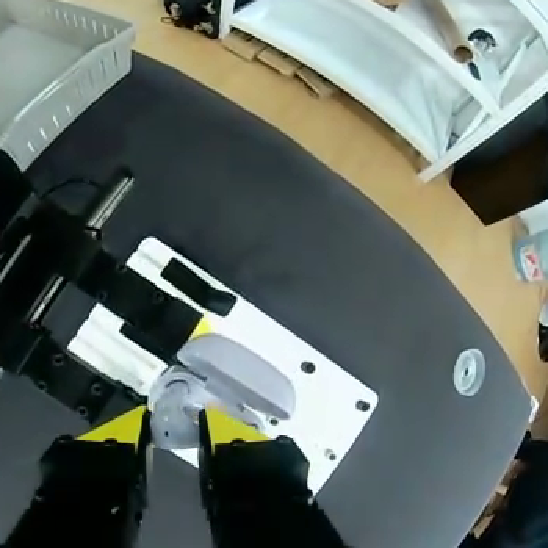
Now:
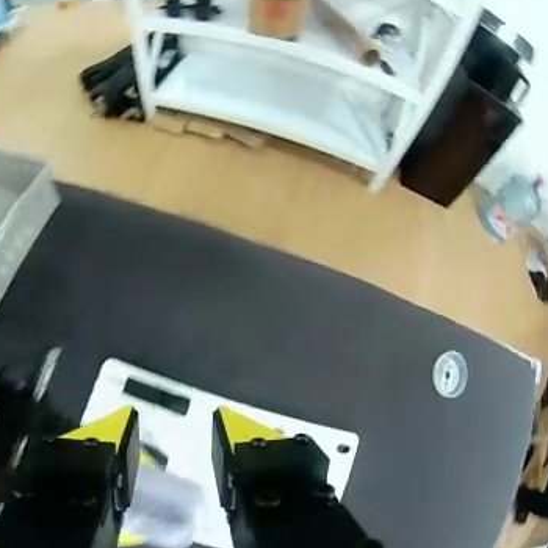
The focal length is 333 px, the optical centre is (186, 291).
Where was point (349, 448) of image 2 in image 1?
[369, 406]
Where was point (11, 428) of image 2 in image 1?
[46, 265]
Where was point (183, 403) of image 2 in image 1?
[228, 301]
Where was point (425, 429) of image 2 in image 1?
[433, 415]
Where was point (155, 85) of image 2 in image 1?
[236, 7]
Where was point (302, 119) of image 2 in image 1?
[376, 86]
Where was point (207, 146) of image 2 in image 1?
[274, 79]
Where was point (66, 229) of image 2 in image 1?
[133, 97]
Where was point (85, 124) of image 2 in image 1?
[153, 26]
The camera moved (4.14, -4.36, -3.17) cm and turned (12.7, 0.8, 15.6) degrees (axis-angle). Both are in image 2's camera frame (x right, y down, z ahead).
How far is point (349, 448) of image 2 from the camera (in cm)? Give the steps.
Same point in image 1: (369, 406)
Lens distortion: too large to triangulate
Depth ≈ 30.1 cm
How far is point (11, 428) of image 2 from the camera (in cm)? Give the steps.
Same point in image 1: (46, 265)
Lens distortion: too large to triangulate
Depth ≈ 15.6 cm
